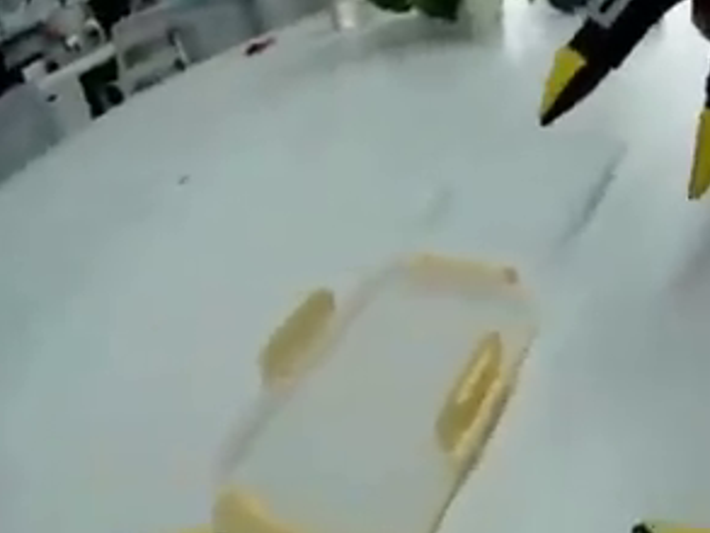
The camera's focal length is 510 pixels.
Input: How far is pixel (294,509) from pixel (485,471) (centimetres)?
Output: 8.6 centimeters.
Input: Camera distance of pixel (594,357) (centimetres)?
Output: 23.5 centimeters.
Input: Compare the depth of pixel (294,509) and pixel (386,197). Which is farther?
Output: Pixel (386,197).
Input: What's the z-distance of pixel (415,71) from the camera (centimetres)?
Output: 67.2 centimeters.
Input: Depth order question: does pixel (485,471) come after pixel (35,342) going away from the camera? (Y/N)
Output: N.
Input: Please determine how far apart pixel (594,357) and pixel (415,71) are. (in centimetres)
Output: 54.0 centimeters.
